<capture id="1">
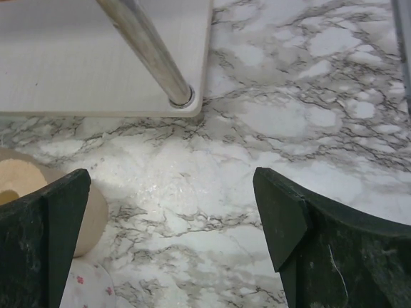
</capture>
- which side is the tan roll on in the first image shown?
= left
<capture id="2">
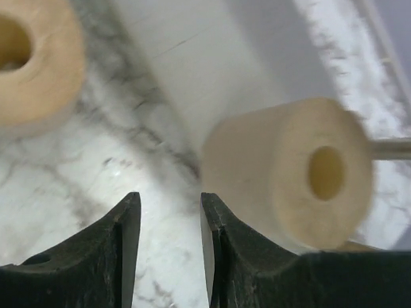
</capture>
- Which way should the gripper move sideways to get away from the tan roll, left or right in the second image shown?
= left
